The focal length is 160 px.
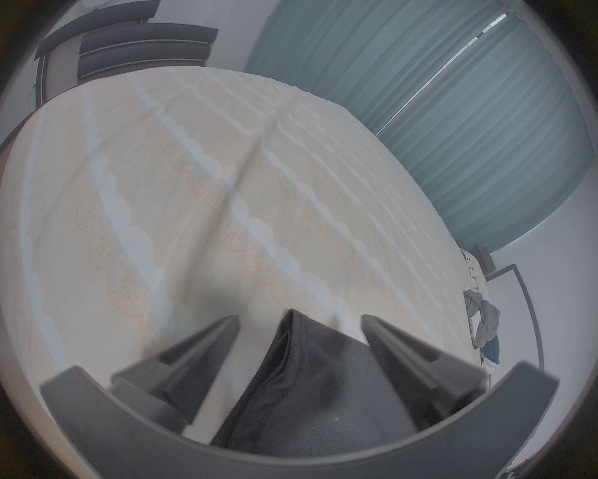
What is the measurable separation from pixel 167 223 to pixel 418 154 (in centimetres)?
157.2

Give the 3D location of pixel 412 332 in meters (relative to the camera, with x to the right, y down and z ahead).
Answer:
(0.142, 0.115, 0.158)

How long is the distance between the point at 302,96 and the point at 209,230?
61.2cm

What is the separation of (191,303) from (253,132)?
19.2cm

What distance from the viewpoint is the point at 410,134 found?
0.974 metres

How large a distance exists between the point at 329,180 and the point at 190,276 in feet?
0.624

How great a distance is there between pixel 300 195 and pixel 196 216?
0.099 m

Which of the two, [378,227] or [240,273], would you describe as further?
[378,227]

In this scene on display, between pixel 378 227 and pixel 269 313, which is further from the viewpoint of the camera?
pixel 378 227

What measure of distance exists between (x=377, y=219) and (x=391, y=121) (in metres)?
1.332

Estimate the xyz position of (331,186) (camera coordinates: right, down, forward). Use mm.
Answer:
(44, -69, 202)

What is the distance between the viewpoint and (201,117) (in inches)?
5.60

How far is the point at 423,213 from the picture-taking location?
19.71 inches

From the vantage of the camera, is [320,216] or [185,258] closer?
[185,258]

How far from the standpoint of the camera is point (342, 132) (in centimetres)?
40.4

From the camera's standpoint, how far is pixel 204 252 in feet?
0.287

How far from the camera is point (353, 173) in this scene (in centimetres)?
26.9

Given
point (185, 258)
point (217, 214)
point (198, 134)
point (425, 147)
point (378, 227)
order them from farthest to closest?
point (425, 147) → point (378, 227) → point (198, 134) → point (217, 214) → point (185, 258)

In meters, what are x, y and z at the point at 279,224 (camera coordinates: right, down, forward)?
(-0.015, -0.013, 0.128)

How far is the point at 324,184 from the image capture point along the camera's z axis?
194 mm

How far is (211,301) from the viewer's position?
7.9cm

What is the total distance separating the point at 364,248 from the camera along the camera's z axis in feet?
0.578

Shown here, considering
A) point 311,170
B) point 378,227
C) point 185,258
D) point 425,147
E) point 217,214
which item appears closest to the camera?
point 185,258
